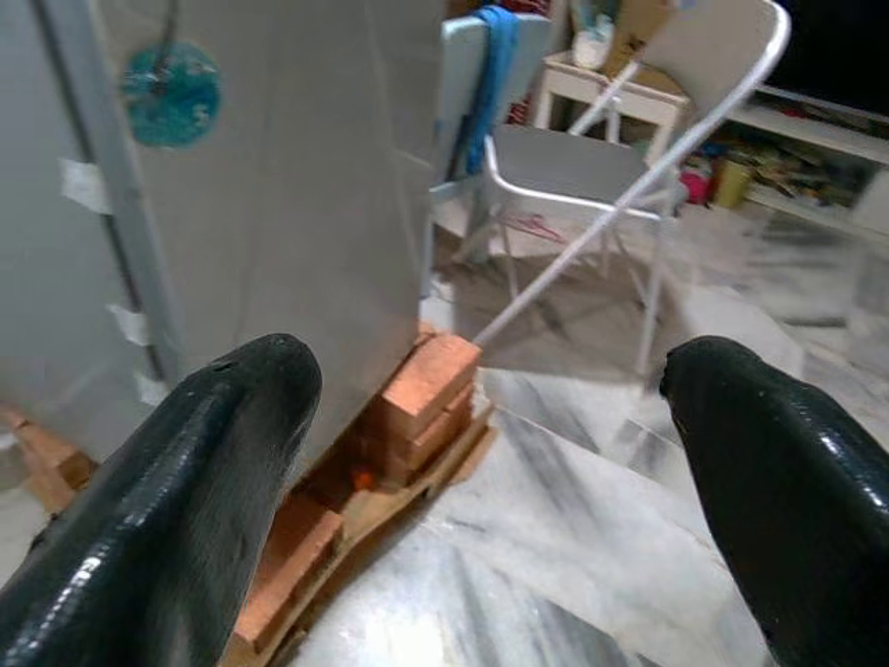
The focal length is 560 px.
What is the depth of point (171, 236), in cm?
40.2
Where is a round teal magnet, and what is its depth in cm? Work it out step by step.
Position in the image: (168, 92)
Edges: (159, 42), (187, 146)
Apparent size = sqrt((187 - 159)^2 + (146 - 42)^2) = 108 px
True size: about 6.5 cm
Depth = focal length * true size / apparent size = 560 * 6.5 / 108 = 33.7 cm
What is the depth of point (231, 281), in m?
0.47
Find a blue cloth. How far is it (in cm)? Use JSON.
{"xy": [489, 63], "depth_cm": 109.6}
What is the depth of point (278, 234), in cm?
50.5
